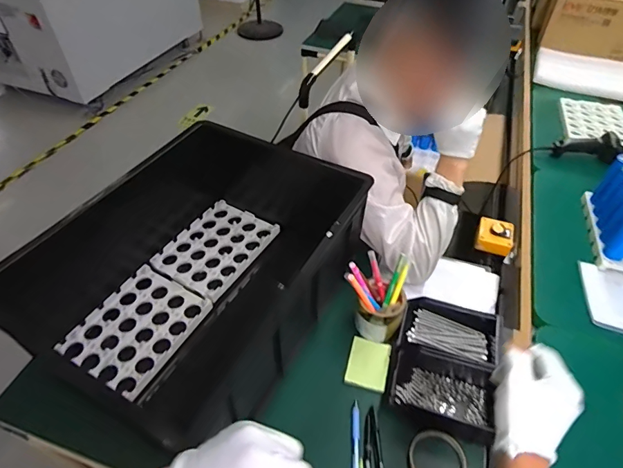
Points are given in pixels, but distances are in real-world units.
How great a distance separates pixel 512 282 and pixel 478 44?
1.625 feet

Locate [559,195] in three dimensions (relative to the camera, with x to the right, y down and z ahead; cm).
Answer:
(65.1, -10.1, 106.2)

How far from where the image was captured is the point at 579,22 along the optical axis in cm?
150.8

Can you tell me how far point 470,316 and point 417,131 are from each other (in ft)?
1.24

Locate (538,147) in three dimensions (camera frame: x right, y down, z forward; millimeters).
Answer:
(663, -251, 1176)

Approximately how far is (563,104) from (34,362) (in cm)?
159.6

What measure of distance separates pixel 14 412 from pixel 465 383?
788 mm

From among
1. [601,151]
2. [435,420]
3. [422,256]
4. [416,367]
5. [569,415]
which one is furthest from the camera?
[601,151]

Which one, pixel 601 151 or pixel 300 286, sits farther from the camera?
pixel 601 151

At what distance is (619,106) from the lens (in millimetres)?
1316

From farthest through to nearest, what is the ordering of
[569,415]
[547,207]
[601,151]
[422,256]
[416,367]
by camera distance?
[601,151], [547,207], [422,256], [416,367], [569,415]

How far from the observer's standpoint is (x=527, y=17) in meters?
2.05

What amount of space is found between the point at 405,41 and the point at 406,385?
0.62 meters

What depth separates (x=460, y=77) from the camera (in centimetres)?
72.4

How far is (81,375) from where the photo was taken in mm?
721

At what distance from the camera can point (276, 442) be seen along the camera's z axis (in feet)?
1.05

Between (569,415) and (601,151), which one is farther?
(601,151)

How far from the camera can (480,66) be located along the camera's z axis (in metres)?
0.70

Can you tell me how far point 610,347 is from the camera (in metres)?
0.75

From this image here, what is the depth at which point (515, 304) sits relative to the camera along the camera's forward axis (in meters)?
0.82

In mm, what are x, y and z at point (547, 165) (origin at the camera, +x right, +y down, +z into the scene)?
(672, -196, 1147)

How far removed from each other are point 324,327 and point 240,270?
8.61 inches
